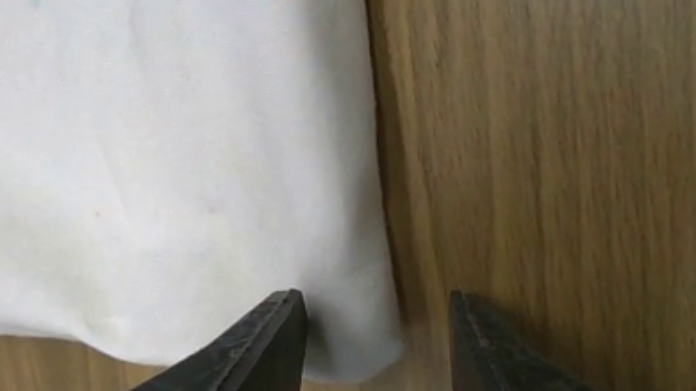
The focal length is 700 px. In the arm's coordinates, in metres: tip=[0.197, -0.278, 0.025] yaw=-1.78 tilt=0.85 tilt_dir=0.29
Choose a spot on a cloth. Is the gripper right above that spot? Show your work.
Cloth: at (102, 93)
Spot straight below the gripper: (375, 304)
Gap right in the image ≈ -0.072 m
Gap up in the image ≈ 0.046 m
Image right, in the arm's axes = (cos(yaw), sin(yaw)) = (cos(-1.78), sin(-1.78)) = (-0.208, -0.978)
Image up, in the arm's axes = (-sin(yaw), cos(yaw)) = (0.978, -0.208)
Move = gap right · image right + gap up · image up = -0.072 · (-0.208, -0.978) + 0.046 · (0.978, -0.208) = (0.060, 0.061) m
Target = tip + move = (0.197, -0.278) + (0.060, 0.061) = (0.257, -0.217) m
Distance to move = √(0.060² + 0.061²) = 0.086 m
Lined up (within 0.02 m)? 0.086 ≥ 0.02, so no
